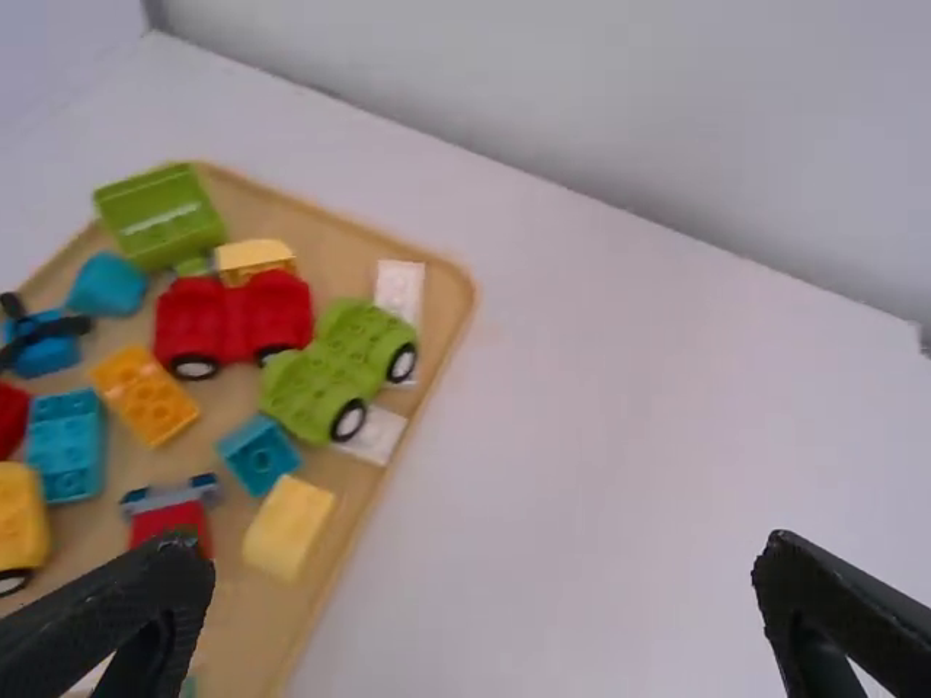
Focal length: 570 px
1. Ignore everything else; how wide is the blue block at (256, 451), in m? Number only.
0.032
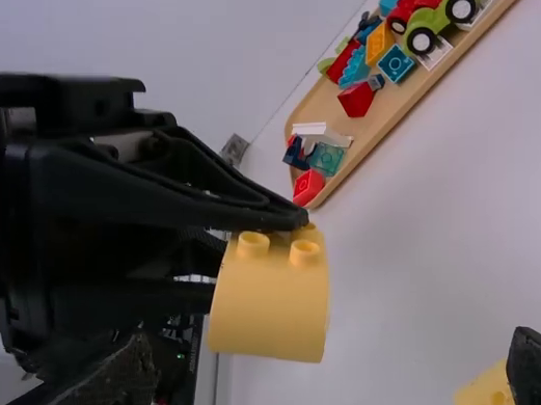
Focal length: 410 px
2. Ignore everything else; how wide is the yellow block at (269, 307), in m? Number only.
0.031
